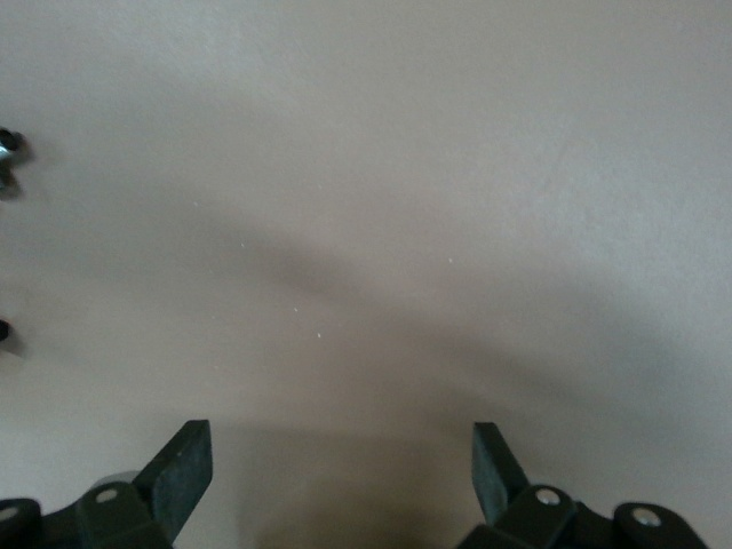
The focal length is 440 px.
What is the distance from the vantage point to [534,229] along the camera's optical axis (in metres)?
0.300

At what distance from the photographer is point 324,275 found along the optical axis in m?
0.316

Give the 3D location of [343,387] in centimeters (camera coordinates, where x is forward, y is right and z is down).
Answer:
(33.9, -2.0, 8.2)

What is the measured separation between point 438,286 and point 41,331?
1.001 ft

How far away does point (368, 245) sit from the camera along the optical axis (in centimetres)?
30.9

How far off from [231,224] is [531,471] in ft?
0.979

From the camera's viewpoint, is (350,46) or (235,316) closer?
(350,46)

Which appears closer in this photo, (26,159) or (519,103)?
(519,103)

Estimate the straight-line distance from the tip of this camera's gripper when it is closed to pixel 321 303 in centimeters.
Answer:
16.6

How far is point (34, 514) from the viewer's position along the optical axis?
0.098 meters

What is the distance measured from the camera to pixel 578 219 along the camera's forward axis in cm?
29.7

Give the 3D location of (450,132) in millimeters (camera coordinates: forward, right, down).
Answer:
(286, 52, -95)

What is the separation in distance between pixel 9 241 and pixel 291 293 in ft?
0.689

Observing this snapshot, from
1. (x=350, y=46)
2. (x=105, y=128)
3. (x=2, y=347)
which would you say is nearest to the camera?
(x=350, y=46)

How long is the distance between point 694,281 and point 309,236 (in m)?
0.269

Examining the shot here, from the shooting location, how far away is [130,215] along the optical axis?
0.312 m

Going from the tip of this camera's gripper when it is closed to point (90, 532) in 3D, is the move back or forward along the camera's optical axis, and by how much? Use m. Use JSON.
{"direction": "back", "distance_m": 0.072}

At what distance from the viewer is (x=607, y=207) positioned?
0.294 m

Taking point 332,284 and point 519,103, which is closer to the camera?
point 519,103

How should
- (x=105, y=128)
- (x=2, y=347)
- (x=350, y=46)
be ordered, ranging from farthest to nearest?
(x=2, y=347), (x=105, y=128), (x=350, y=46)

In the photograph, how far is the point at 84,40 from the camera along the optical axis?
0.928ft

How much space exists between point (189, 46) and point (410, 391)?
11.09 inches

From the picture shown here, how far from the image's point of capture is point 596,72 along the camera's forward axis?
0.893 feet

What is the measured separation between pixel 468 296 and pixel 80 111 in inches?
11.53

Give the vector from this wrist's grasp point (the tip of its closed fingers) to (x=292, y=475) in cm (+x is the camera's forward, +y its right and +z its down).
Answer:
(19.8, -5.3, 9.9)

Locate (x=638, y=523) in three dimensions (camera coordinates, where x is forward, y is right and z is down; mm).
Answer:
(94, 57, 52)

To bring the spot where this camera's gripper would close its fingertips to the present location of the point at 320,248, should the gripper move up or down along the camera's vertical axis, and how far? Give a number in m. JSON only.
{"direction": "up", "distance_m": 0.084}
